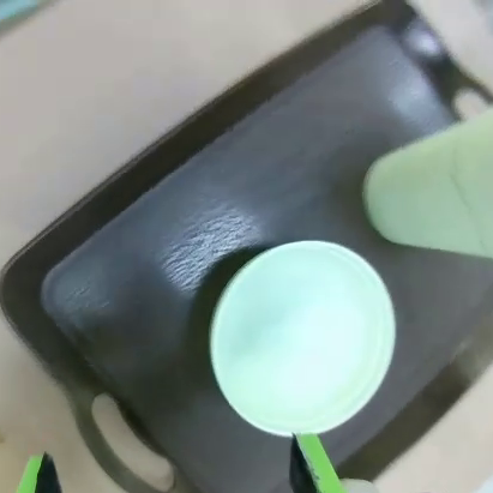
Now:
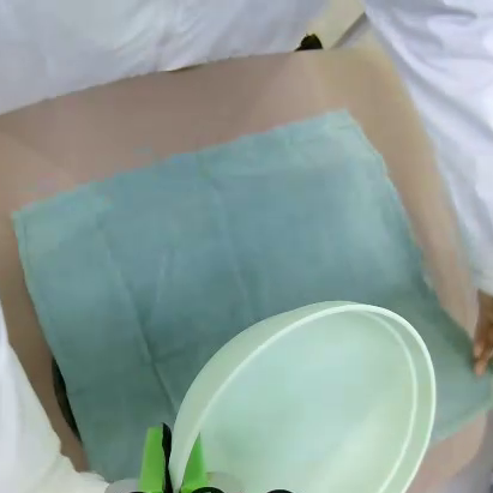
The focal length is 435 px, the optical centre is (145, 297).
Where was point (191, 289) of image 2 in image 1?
[262, 220]
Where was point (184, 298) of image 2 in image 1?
[256, 236]
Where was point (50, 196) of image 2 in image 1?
[7, 154]
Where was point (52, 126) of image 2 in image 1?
out of view
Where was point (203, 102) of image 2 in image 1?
out of view
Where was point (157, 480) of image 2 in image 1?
on the gripper
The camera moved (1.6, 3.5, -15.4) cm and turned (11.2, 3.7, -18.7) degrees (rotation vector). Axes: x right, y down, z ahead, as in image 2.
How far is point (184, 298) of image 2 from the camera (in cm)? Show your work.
Same point in image 1: (256, 236)
Lens distortion: small
With the camera's turn undone = (256, 236) rotated by (-11.2, -3.7, 18.7) degrees = (227, 354)
Parallax in y = 354 − 298 = 56 px
Pixels from centre = 354 − 297 = 57 px
Depth = (focal length × move down − pixels from centre × move ahead) ÷ parallax = (435 × 3.5 − 57 × (-15.4)) ÷ 56 = (1522.5 − (-877.8)) ÷ 56 = 2400.3 ÷ 56 = 42.9 cm
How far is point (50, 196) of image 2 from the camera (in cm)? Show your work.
Same point in image 1: (7, 154)
Lens distortion: too large to triangulate
Depth by eye ≈ 42.0 cm
